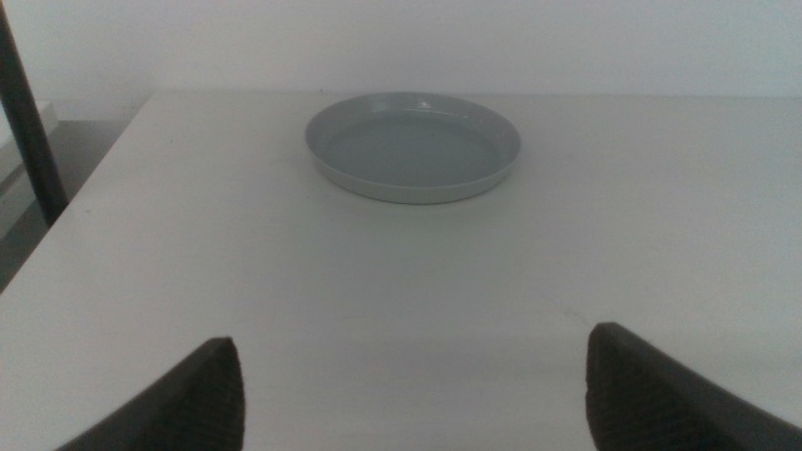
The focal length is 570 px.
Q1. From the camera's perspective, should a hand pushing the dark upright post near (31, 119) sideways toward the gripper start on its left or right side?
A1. left

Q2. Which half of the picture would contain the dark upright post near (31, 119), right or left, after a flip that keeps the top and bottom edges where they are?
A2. right

